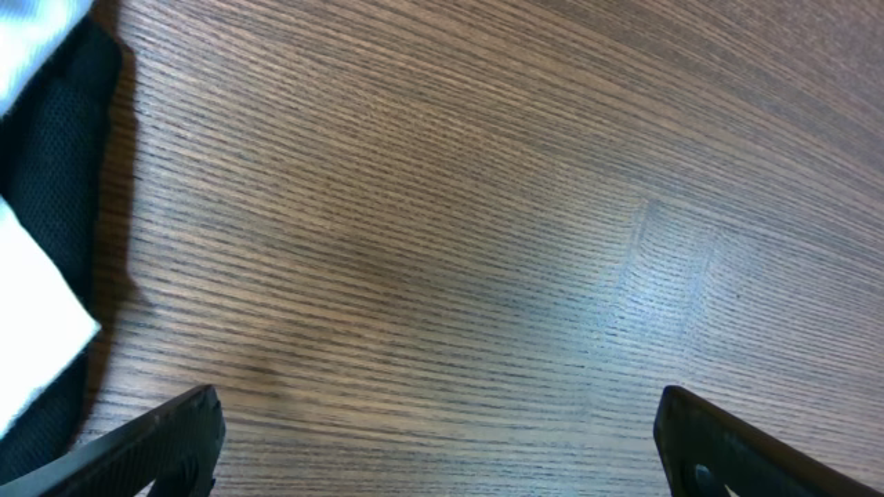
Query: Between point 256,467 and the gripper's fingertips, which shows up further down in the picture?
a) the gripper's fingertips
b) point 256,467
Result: b
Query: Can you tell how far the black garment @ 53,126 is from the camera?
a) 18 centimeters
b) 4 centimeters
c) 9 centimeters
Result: c
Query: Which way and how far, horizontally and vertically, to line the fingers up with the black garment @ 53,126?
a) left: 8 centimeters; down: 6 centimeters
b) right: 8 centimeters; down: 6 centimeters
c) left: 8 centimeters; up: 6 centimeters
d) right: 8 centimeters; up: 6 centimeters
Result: c
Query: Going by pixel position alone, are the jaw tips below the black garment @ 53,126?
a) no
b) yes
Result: b
